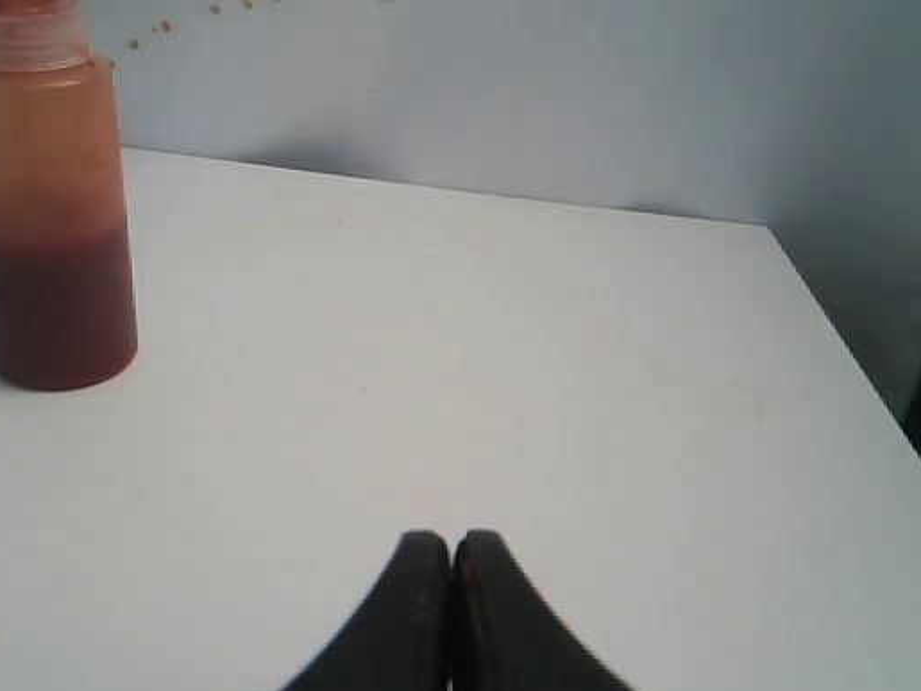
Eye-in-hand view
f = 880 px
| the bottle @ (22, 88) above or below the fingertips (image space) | above |
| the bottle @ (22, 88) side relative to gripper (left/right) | left |
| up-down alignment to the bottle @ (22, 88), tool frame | 64 mm up |
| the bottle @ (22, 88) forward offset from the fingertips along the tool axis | 276 mm |
